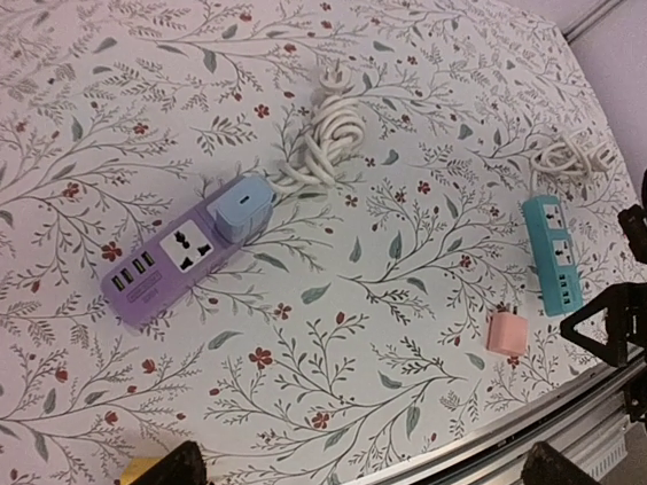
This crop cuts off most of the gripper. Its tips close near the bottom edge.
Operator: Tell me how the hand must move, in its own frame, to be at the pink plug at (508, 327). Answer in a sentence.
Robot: Measured from the fingertips in the gripper's frame, the pink plug at (508, 327) lies 6.2 inches right, 5.6 inches down and 11.0 inches forward.
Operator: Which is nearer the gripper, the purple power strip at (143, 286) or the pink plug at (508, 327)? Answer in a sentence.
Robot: It would be the purple power strip.
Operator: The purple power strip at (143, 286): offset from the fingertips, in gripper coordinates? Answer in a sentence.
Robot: The gripper should go 6.8 inches left, 1.6 inches down and 7.1 inches forward.
